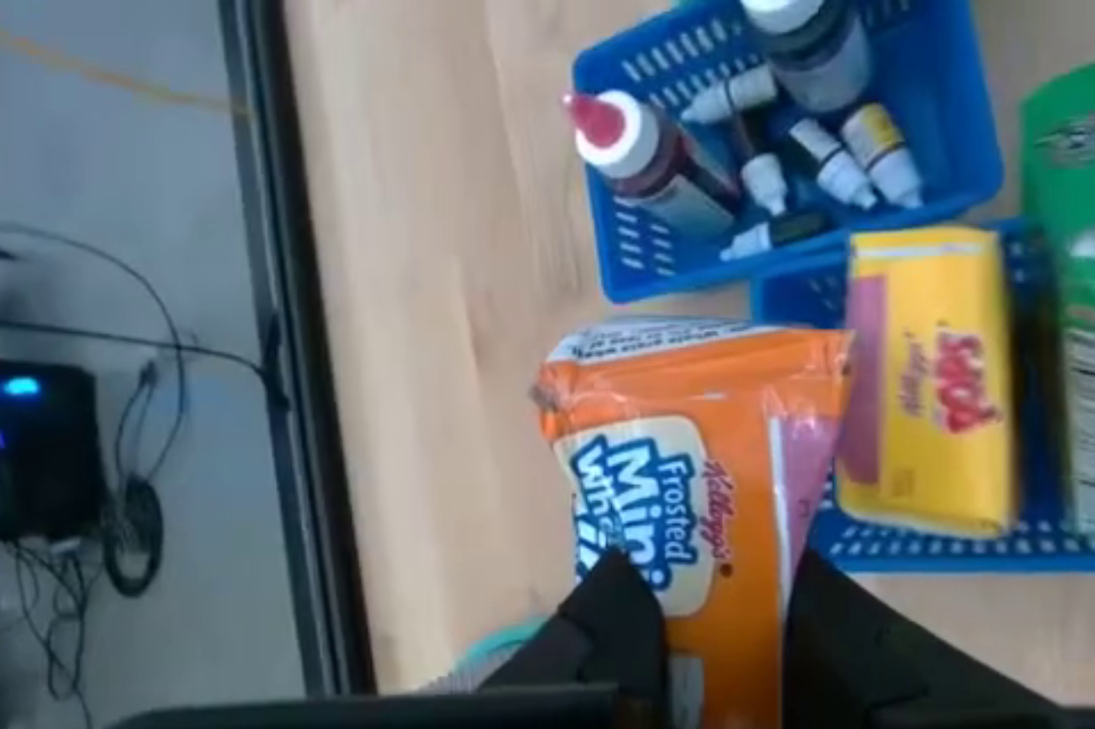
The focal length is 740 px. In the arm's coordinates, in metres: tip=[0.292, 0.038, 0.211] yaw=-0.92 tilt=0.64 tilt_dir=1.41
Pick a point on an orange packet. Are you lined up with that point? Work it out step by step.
Orange packet: at (689, 403)
Spot straight below the gripper: (705, 548)
Error right in the picture: about 0.008 m, ignoring height (the point only appears left of the landing spot because of the viewpoint)
Error up in the picture: about 0.018 m
Picture right, in the arm's axes = (cos(yaw), sin(yaw)) = (cos(-0.92), sin(-0.92)) = (0.606, -0.796)
Picture up, in the arm's axes = (-sin(yaw), cos(yaw)) = (0.796, 0.606)
Move = error right * picture right + error up * picture up = 0.008 * (0.606, -0.796) + 0.018 * (0.796, 0.606) = (0.019, 0.005) m
New position = tip + move = (0.292, 0.038) + (0.019, 0.005) = (0.311, 0.043) m
Distance to move = sqrt(0.019^2 + 0.005^2) = 0.01965 m
Lined up (within 0.02 m)? 0.01965 < 0.02, so yes
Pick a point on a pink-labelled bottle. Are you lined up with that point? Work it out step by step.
Pink-labelled bottle: at (664, 174)
Spot straight below the gripper: (705, 548)
Error right in the picture: about -0.071 m
Error up in the picture: about 0.127 m
Picture right, in the arm's axes = (cos(yaw), sin(yaw)) = (cos(-0.92), sin(-0.92)) = (0.606, -0.796)
Picture up, in the arm's axes = (-sin(yaw), cos(yaw)) = (0.796, 0.606)
Move = error right * picture right + error up * picture up = -0.071 * (0.606, -0.796) + 0.127 * (0.796, 0.606) = (0.058, 0.133) m
New position = tip + move = (0.292, 0.038) + (0.058, 0.133) = (0.350, 0.171) m
Distance to move = sqrt(0.058^2 + 0.133^2) = 0.145 m
Lined up (within 0.02 m)? 0.145 >= 0.02, so no
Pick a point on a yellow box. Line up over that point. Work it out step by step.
Yellow box: at (929, 449)
Spot straight below the gripper: (705, 548)
Error right in the picture: about 0.023 m
Error up in the picture: about 0.018 m
Picture right, in the arm's axes = (cos(yaw), sin(yaw)) = (cos(-0.92), sin(-0.92)) = (0.606, -0.796)
Picture up, in the arm's axes = (-sin(yaw), cos(yaw)) = (0.796, 0.606)
Move = error right * picture right + error up * picture up = 0.023 * (0.606, -0.796) + 0.018 * (0.796, 0.606) = (0.028, -0.007) m
New position = tip + move = (0.292, 0.038) + (0.028, -0.007) = (0.320, 0.031) m
Distance to move = sqrt(0.028^2 + (-0.007)^2) = 0.029 m
Lined up before moving (within 0.02 m)? 0.029 >= 0.02, so no
